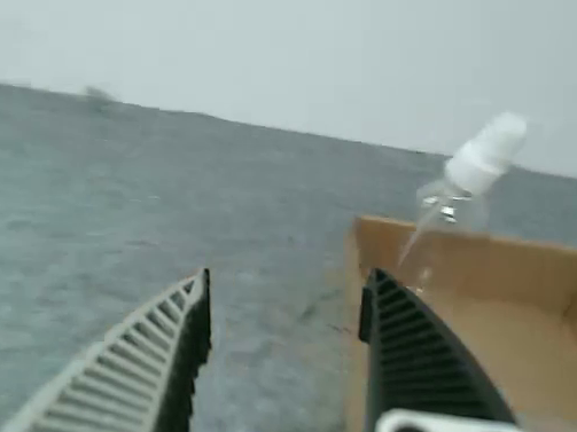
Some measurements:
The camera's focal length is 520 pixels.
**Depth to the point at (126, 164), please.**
About 17 in.

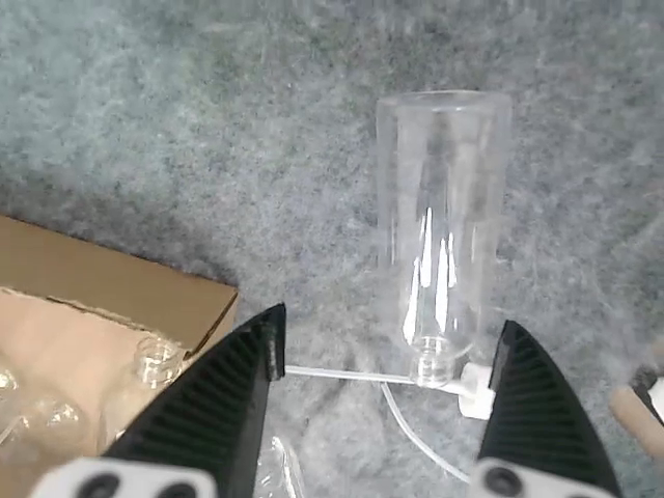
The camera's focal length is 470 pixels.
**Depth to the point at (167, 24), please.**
About 7 in.

